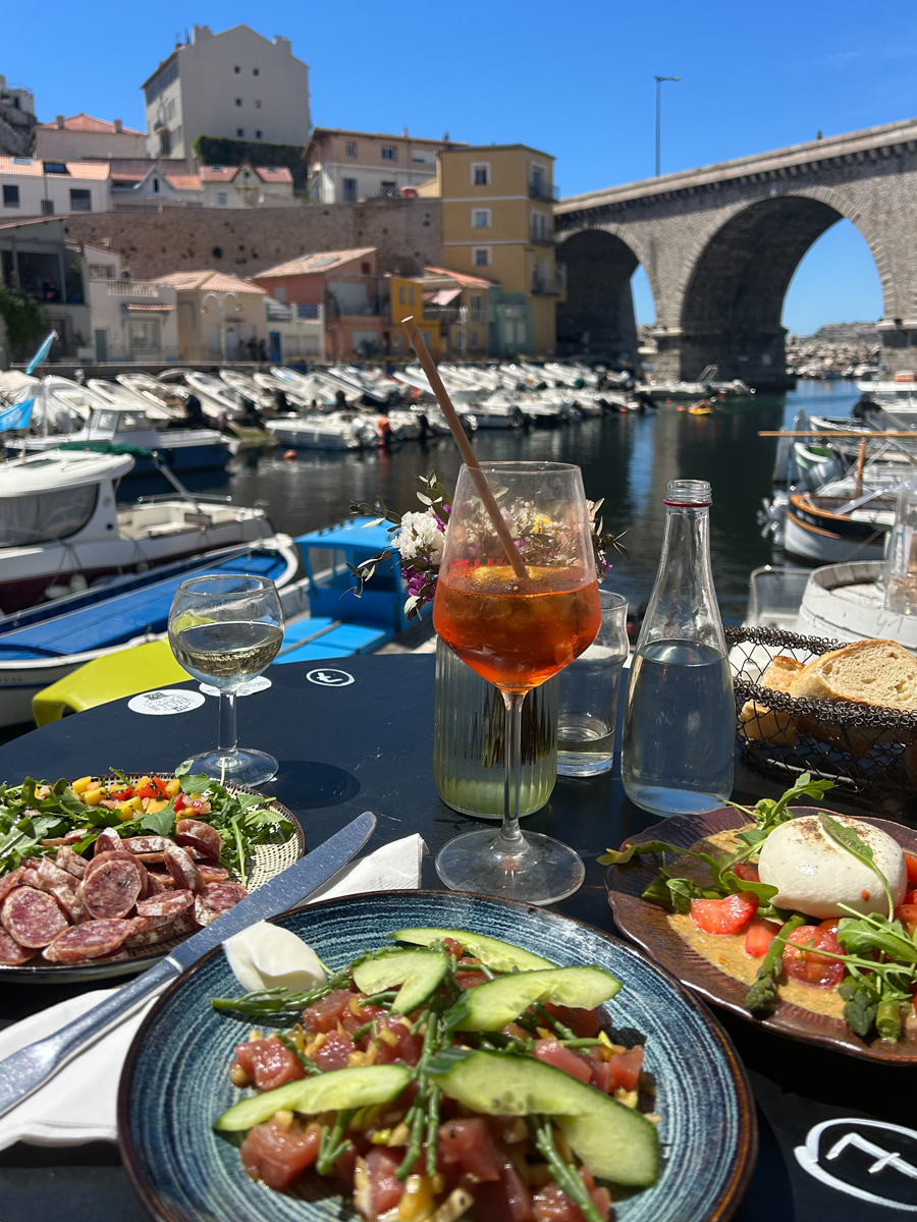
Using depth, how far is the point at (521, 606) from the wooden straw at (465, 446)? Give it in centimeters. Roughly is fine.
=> 9 centimeters
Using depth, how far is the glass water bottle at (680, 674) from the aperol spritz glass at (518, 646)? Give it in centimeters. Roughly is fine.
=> 15 centimeters
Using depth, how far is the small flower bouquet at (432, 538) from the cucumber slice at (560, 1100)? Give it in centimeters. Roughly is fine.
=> 38 centimeters
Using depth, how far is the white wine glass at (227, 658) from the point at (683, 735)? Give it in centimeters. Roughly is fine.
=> 28 centimeters
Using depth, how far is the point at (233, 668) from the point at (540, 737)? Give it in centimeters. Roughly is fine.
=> 20 centimeters
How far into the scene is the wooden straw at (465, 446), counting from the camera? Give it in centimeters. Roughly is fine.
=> 71 centimeters
